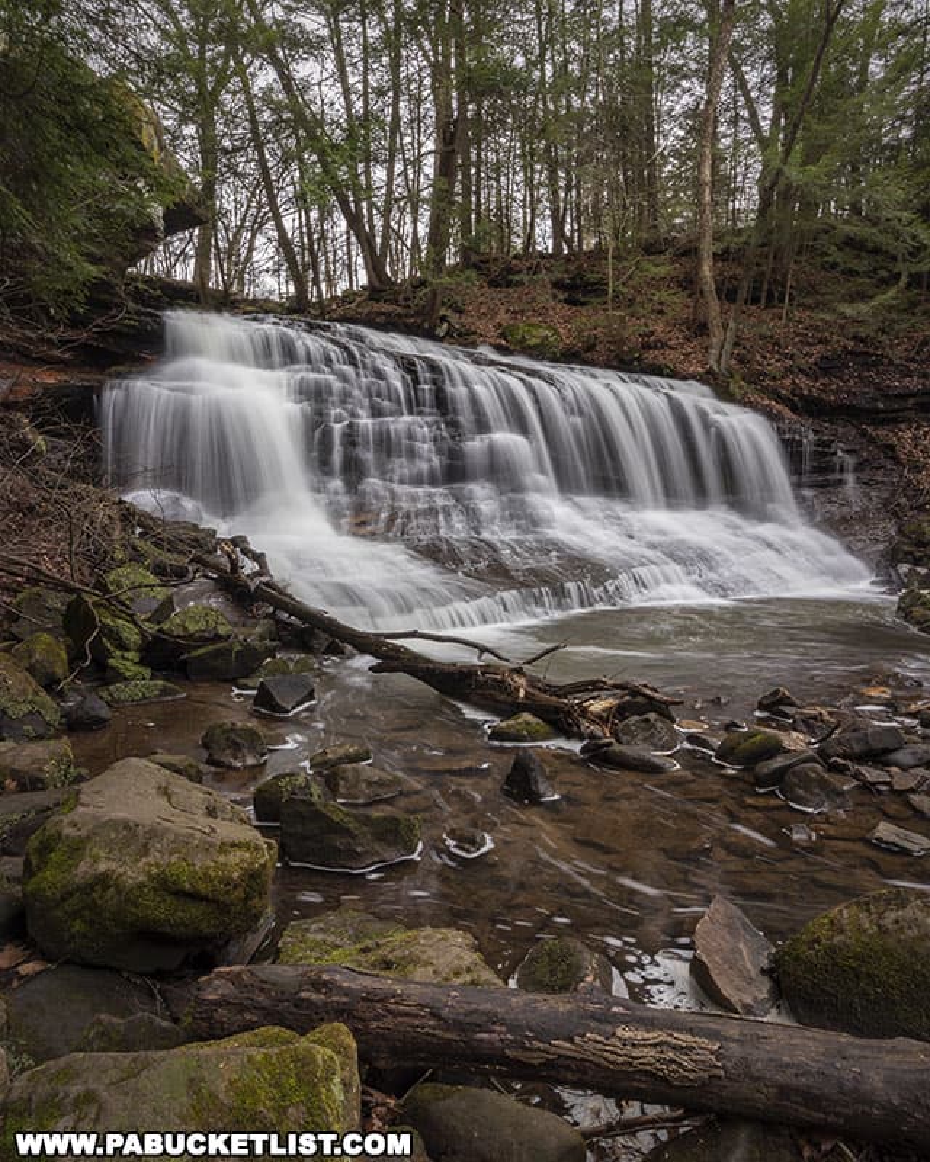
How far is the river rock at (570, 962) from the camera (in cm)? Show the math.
Endpoints: (515, 973), (613, 974)
Real size ≈ 36.8 cm
Size in pixels = sqrt((613 - 515)^2 + (974 - 973)^2) = 98 px
Focal length ≈ 720 px
Distance from the camera = focal length * real size / size in pixels = 720 * 36.8 / 98 = 270.4 cm
